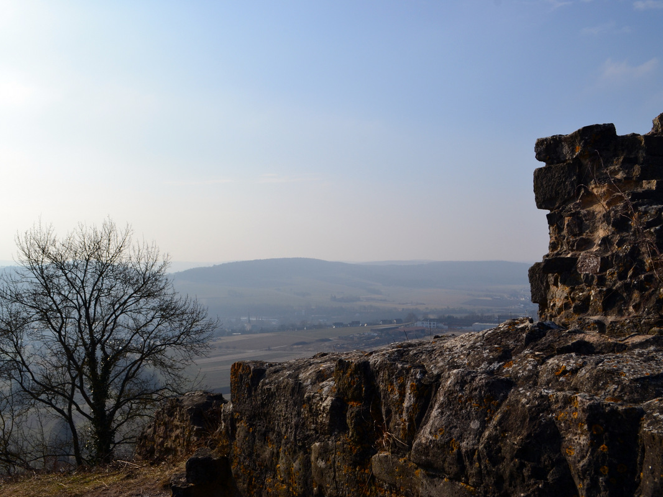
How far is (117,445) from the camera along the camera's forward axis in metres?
16.0

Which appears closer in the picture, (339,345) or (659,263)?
(659,263)

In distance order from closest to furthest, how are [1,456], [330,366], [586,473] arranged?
1. [586,473]
2. [330,366]
3. [1,456]

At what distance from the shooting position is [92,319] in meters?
15.8

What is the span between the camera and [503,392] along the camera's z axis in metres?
2.55

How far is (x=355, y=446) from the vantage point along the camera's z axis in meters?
3.30

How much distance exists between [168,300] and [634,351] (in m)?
16.0

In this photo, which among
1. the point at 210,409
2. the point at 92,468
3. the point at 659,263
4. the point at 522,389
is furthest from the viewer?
the point at 92,468

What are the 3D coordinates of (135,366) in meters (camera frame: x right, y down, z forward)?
(-6.36, 3.86, 16.25)

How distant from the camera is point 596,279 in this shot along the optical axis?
147 inches

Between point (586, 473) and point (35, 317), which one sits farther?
point (35, 317)

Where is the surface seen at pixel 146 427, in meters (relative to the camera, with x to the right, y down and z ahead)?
(-2.95, 2.87, 7.99)

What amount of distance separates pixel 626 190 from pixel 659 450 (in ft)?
8.72

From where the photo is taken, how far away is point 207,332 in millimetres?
17707

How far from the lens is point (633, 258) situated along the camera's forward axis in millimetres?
3523

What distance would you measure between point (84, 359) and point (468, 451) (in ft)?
49.9

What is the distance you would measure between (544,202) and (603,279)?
40.5 inches

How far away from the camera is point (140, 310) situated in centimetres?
1650

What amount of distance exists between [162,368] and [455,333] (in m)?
13.5

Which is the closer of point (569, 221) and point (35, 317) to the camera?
point (569, 221)

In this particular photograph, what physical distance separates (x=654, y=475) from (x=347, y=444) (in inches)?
75.7

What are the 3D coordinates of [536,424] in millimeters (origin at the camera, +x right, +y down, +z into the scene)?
(950, 816, 2285)

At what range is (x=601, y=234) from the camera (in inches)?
154
